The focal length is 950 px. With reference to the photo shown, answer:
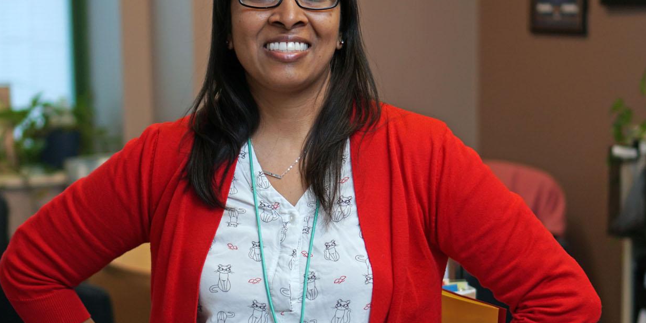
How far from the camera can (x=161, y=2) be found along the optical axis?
3.93 m

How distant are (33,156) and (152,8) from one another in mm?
808

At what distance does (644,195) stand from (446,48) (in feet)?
4.54

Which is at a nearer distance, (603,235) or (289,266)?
(289,266)

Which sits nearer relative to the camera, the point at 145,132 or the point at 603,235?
the point at 145,132

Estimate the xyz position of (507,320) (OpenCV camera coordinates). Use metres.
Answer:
(0.36, 0.31, 1.85)

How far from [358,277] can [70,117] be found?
2.99 meters

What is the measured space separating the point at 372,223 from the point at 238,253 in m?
0.20

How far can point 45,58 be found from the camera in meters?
4.18

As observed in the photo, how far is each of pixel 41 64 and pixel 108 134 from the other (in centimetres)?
43

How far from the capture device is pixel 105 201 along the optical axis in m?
1.53

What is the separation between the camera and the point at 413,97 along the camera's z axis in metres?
4.19

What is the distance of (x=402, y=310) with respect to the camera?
1400mm

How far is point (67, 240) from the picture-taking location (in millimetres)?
1583

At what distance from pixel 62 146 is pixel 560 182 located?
209 centimetres

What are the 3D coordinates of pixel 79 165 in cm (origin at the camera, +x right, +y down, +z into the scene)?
(-98, 2, 383)

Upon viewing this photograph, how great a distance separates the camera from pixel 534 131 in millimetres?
4041

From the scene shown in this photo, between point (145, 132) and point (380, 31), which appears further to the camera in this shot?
point (380, 31)

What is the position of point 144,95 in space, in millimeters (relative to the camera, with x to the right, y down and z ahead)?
(-750, -277, 4000)

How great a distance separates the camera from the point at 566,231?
393 centimetres

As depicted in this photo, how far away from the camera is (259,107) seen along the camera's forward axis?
1540mm
